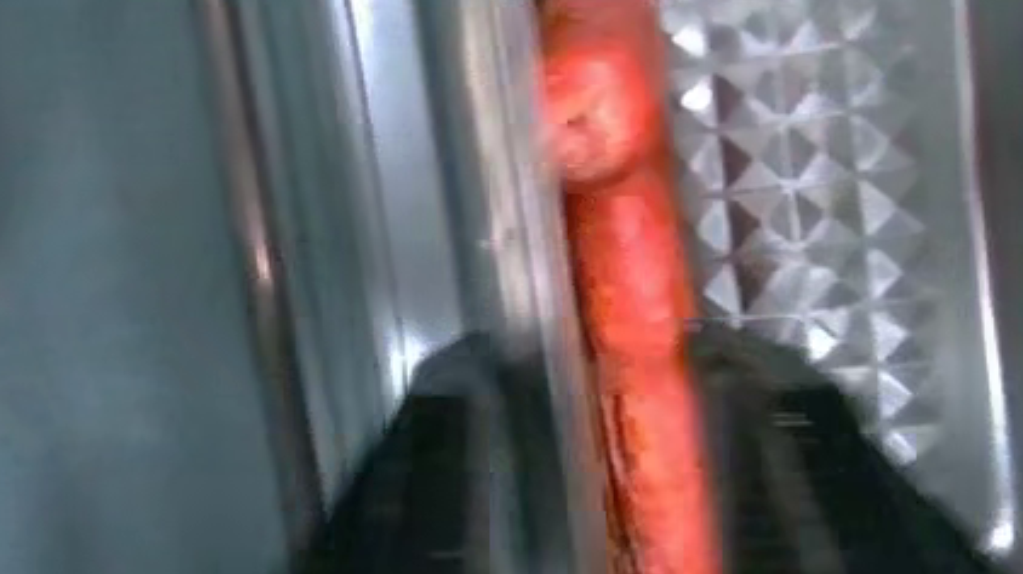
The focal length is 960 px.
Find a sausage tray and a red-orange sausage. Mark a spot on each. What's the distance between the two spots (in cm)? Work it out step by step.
Sausage tray: at (505, 185), depth ≈ 9.0 cm
Red-orange sausage: at (633, 352), depth ≈ 9.7 cm
Difference in the image plane ≈ 2.1 cm
Depth difference = 9.7 − 9.0 = 0.7 cm
Total distance = √(difference in the image plane² + depth difference²) = √(2.1² + 0.7²) = 2.2 cm
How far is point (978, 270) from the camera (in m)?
0.22
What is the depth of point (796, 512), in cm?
7.0
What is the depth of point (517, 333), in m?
0.09
